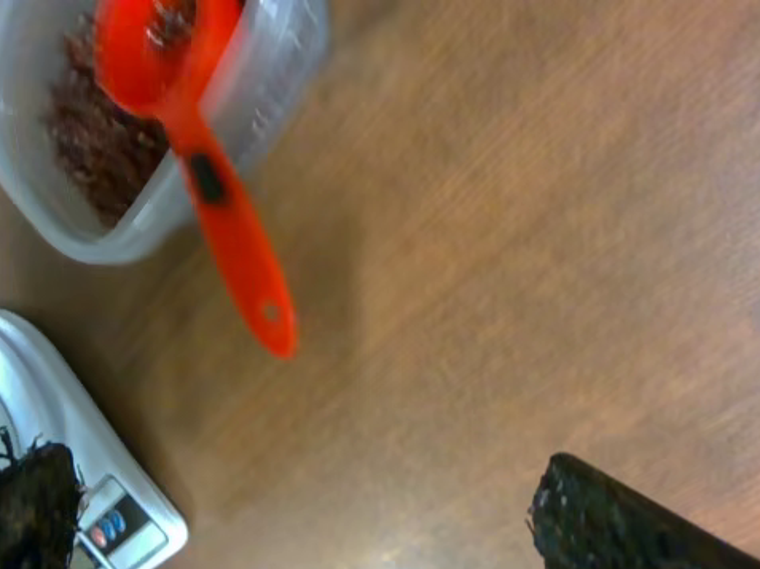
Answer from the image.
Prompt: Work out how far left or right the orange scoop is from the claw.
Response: 5.9 cm to the left

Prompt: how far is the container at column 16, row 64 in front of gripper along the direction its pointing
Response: 17.2 cm

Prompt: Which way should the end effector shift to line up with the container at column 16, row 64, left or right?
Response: left

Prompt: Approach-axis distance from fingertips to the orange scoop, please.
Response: 13.1 cm

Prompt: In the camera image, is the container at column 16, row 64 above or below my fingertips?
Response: above

